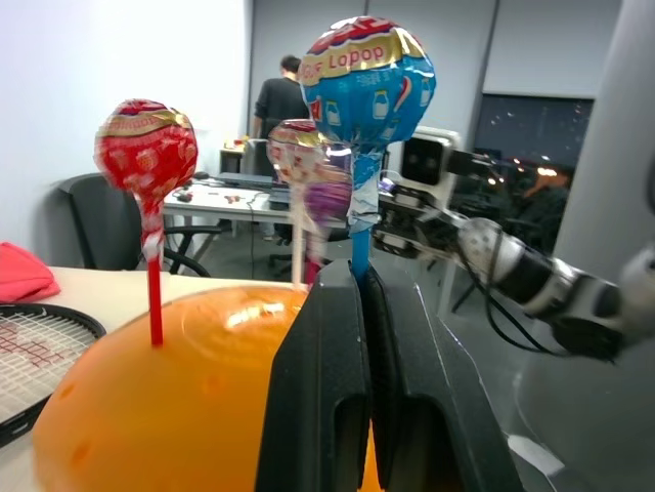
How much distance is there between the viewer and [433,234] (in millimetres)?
384

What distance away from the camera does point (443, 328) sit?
0.070 meters

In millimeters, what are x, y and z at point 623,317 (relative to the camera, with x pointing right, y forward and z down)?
(269, 356, 63)

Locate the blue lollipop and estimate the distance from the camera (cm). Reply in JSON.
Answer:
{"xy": [368, 76], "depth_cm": 9.8}

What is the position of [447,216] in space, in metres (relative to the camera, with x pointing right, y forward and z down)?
(0.117, 0.381, -0.028)

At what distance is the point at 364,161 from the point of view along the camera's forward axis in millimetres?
103

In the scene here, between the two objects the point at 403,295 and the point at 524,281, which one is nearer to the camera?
the point at 403,295

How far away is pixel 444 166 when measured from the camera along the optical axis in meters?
0.354

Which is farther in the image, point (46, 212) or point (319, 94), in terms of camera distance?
point (46, 212)

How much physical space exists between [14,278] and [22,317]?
9.9 centimetres

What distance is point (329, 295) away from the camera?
3.00 inches

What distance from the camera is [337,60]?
0.101 meters

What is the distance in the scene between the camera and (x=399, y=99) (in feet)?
0.328

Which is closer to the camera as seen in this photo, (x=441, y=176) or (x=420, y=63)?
(x=420, y=63)

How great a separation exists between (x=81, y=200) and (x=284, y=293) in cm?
100.4

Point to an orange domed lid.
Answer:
(174, 401)

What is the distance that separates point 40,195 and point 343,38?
1.038 meters

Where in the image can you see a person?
(277, 97)

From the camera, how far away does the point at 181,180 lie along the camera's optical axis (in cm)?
14.5

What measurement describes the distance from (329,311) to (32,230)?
105.6cm
